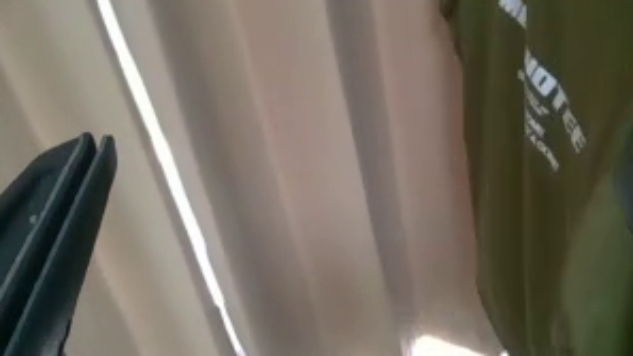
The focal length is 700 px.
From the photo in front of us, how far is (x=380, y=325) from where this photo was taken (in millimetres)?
1027

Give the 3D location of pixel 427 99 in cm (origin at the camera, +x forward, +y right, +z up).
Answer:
(80.9, 12.8, 9.3)

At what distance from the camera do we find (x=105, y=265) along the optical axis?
2.821 feet

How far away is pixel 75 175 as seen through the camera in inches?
5.76

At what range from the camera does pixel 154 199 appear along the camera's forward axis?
0.75 metres

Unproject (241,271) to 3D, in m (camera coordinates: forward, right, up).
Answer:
(0.858, -0.092, -0.114)

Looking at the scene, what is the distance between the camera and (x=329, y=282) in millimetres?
955

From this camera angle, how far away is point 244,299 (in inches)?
34.78

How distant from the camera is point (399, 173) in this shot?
34.26 inches

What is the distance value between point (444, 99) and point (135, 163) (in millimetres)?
357

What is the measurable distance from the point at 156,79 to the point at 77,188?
53.3 cm

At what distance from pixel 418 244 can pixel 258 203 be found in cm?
25.5

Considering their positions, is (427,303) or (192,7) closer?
(192,7)

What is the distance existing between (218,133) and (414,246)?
35.6 cm

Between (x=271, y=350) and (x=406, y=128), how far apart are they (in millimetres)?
371

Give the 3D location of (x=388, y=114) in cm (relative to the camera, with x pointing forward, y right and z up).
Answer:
(80.8, 8.4, 7.5)

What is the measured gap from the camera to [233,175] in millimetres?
783

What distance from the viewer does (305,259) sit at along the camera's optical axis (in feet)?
3.03

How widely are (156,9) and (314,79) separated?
7.34 inches
